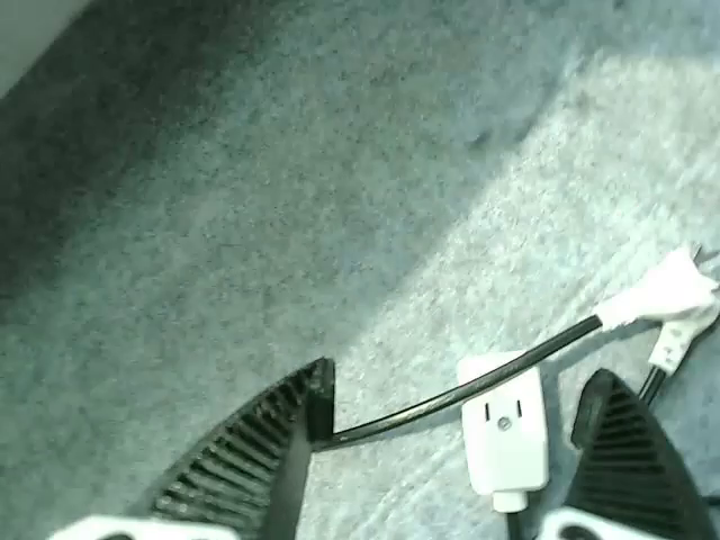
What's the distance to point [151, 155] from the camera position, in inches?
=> 10.6 inches
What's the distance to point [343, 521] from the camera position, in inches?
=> 8.5 inches
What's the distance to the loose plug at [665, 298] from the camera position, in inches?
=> 7.9 inches
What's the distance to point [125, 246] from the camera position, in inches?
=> 10.3 inches
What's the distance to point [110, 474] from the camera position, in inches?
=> 9.3 inches
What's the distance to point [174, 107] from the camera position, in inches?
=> 10.7 inches
